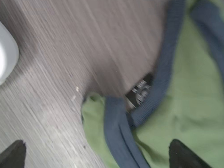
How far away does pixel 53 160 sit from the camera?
18.5 cm

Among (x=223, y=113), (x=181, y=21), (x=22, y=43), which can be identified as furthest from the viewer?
(x=223, y=113)

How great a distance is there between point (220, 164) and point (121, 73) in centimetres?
17.6

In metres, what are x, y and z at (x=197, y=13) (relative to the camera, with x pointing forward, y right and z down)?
(0.182, 0.100, -0.079)

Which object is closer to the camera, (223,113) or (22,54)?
(22,54)

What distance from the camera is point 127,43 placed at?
176mm

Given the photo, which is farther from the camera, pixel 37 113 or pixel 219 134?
pixel 219 134

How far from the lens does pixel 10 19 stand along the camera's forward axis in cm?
14.4

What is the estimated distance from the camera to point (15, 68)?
15.5 centimetres

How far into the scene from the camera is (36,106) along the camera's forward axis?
0.552ft

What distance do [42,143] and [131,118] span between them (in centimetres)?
11.1

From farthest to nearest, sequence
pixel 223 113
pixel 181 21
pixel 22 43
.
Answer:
pixel 223 113 → pixel 181 21 → pixel 22 43

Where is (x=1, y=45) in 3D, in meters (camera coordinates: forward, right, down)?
(0.116, -0.096, -0.032)

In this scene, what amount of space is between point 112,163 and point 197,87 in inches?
5.33

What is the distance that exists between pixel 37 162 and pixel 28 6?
17.3 centimetres

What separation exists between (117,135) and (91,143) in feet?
0.104

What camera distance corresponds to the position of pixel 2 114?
162mm

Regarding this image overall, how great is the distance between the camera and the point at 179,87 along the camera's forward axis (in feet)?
0.650

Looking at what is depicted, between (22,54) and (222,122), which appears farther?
(222,122)

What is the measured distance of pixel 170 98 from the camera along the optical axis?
197mm

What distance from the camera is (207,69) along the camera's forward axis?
0.201 m

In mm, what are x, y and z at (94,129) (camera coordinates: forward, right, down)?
(174, -21, 47)

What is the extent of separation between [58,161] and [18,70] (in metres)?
0.114
